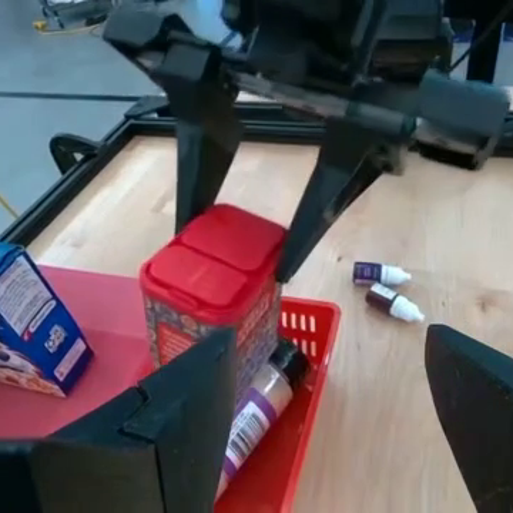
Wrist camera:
Robot, how far are your fingertips from the small red basket at column 304, row 374?
[A] 11.3 centimeters
[B] 20.8 centimeters
[C] 6.1 centimeters
B
